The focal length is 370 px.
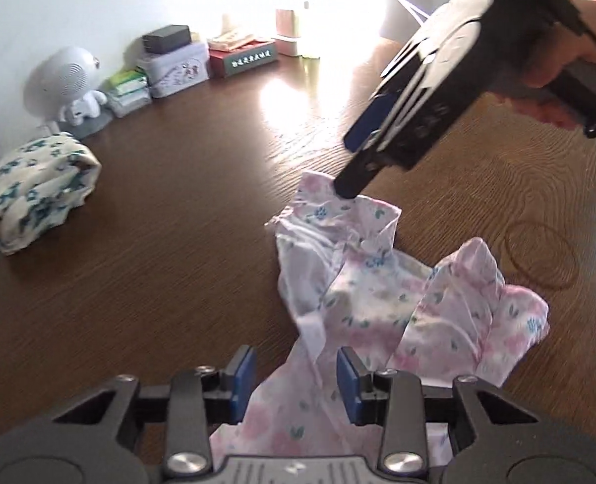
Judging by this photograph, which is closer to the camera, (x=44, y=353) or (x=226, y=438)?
(x=226, y=438)

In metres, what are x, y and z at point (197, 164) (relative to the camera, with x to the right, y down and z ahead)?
(-0.106, -0.083, 0.374)

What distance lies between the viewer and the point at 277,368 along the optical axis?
0.220 m

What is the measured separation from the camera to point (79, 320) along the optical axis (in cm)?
25.0

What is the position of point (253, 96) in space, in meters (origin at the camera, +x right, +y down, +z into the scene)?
(-0.060, -0.200, 0.477)

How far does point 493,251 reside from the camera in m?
0.272

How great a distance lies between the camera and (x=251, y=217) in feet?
1.025

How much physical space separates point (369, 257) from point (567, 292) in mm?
172

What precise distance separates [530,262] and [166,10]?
61.8 cm

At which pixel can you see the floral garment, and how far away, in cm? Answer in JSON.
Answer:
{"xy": [391, 301], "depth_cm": 23.8}

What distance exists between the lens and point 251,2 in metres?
0.579

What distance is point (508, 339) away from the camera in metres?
0.201

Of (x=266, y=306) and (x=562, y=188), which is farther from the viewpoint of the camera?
(x=562, y=188)

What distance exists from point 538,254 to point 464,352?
0.457 feet

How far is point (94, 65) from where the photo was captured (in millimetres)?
422

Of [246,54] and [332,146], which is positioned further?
[246,54]

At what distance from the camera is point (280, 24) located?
0.564 meters

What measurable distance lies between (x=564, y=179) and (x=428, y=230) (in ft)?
0.688
